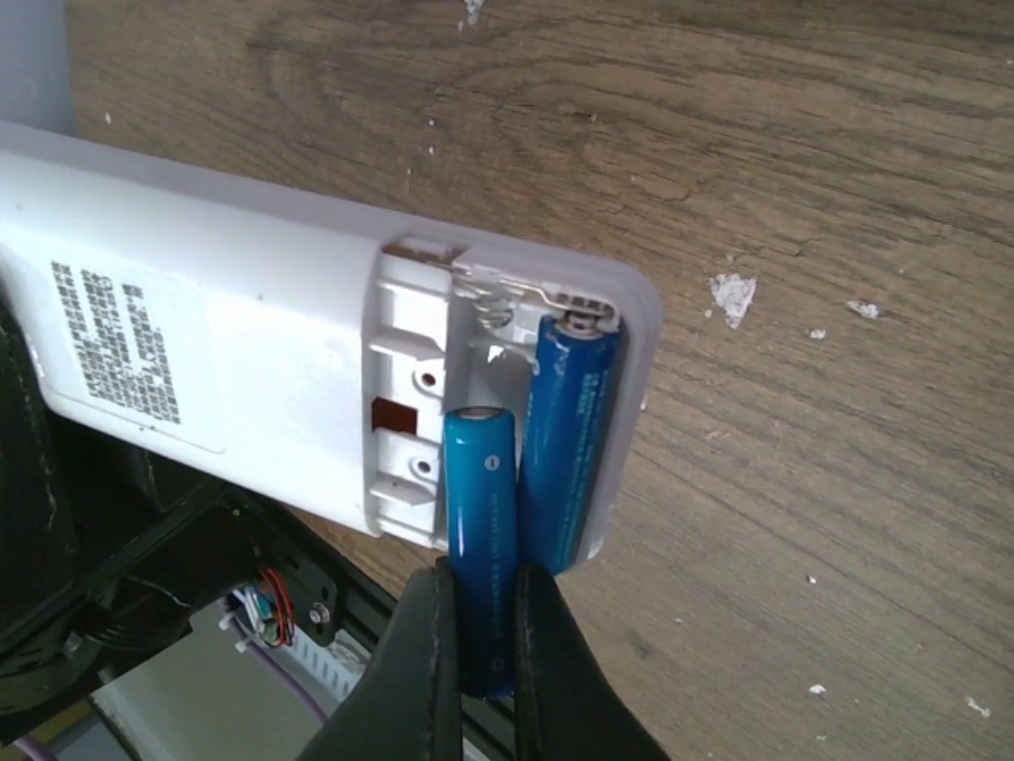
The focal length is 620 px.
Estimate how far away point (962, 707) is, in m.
0.220
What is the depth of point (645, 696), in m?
0.299
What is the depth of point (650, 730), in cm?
30.2
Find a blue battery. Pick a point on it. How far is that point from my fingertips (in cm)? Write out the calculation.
Where the fingertips would meet: at (514, 603), depth ≈ 9.5 cm
Blue battery: at (480, 474), depth ≈ 8.5 cm
Ahead = object depth − fingertip depth = 8.5 − 9.5 = -1.0 cm
Right of the fingertips ≈ -0.5 cm
Down from the fingertips ≈ -2.2 cm
Straight-line distance = √(ahead² + right² + down²) = √((-1.0)² + (-0.5)² + (-2.2)²) = 2.5 cm
